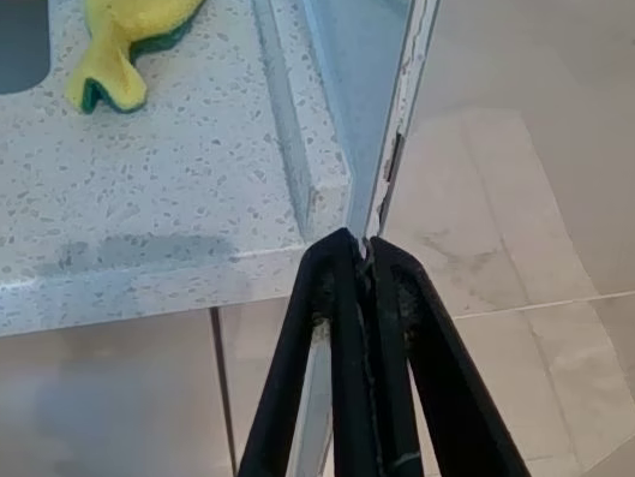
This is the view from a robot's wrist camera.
Point (309, 126) is at a depth of 290 millimetres.
The distance of the yellow-and-green sponge near (135, 12) from point (111, 197) is about 87 millimetres.
From the lens, the yellow-and-green sponge near (135, 12) is about 341 millimetres away.
Measured in 3D, the distance from point (216, 262) to point (309, 126) is 63 millimetres.
The camera is separated from point (228, 218) by 308 millimetres.
Point (341, 28) is at a depth of 268 millimetres.
Point (129, 101) lies at a distance from point (341, 28) of about 104 millimetres.
